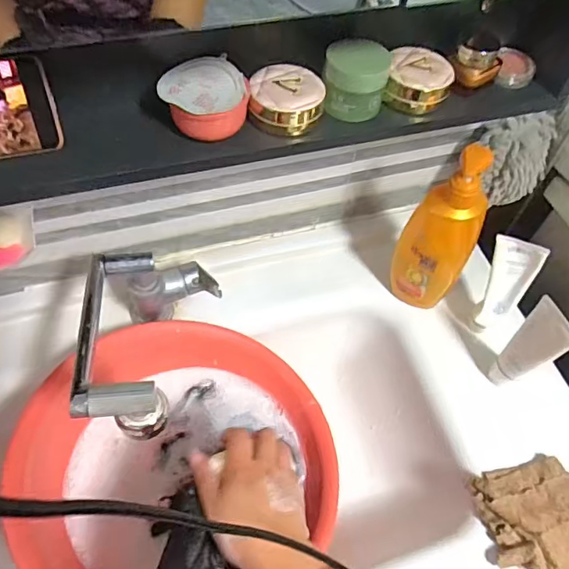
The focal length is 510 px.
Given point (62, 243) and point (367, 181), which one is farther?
point (367, 181)

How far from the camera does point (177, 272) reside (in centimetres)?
64.3

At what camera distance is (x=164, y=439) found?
657 mm

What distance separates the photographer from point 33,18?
739mm

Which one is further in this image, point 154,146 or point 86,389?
point 154,146

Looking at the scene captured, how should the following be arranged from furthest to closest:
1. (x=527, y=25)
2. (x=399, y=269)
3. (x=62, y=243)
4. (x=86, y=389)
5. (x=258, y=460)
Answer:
1. (x=399, y=269)
2. (x=62, y=243)
3. (x=527, y=25)
4. (x=258, y=460)
5. (x=86, y=389)

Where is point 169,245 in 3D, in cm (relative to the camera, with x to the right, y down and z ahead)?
(-16.0, -5.5, 70.7)

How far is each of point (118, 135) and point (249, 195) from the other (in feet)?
0.695

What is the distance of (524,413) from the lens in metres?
0.662

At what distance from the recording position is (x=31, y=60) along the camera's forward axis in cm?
41.9

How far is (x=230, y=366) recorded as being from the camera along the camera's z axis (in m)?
0.721

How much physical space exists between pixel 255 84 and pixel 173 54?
78 mm

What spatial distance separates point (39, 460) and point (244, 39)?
488 millimetres

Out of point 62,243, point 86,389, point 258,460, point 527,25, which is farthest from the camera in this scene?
point 62,243

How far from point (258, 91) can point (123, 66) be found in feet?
0.402

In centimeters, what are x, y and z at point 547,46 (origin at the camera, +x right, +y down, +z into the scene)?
(27.1, -24.6, 52.6)

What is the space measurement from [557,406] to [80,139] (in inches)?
25.20

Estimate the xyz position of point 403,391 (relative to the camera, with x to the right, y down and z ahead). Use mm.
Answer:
(169, 153, 726)

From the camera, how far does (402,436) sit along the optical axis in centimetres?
72.6

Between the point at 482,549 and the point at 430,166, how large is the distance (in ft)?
1.626

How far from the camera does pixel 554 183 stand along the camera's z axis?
2.365ft

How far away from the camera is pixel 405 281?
69.6 centimetres

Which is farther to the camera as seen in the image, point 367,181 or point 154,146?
point 367,181
